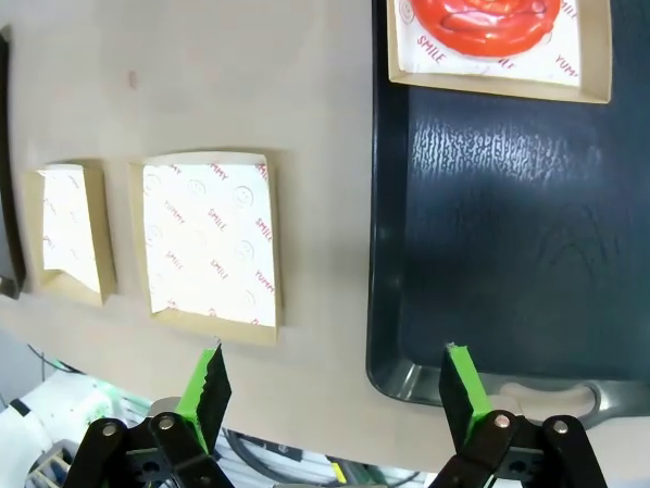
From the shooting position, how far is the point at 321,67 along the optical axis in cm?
25.7

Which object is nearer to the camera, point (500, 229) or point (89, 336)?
point (500, 229)

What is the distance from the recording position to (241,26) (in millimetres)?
265

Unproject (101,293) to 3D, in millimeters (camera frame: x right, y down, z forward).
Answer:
(-226, 50, 354)

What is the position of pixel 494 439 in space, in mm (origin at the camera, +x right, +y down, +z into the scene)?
(41, 47, 81)

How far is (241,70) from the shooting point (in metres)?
0.275

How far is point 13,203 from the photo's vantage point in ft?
1.364

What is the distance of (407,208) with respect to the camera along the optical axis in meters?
0.260

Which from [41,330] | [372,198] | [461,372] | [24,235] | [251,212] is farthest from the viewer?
[41,330]

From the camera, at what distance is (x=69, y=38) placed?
1.051ft

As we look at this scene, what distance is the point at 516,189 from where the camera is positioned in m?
0.233

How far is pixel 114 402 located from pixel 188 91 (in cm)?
65.9

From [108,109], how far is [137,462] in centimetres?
34.4

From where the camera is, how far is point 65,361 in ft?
1.546

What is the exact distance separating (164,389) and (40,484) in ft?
10.919

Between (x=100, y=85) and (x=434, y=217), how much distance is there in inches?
12.96

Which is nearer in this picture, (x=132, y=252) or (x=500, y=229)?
(x=500, y=229)
